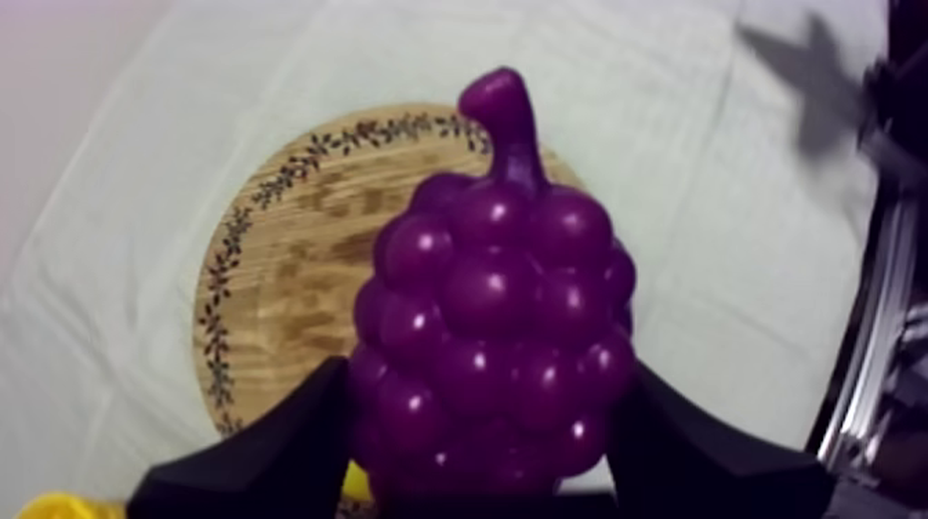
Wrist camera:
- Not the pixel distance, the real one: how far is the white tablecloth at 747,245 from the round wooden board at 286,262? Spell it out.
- Thirty-six centimetres
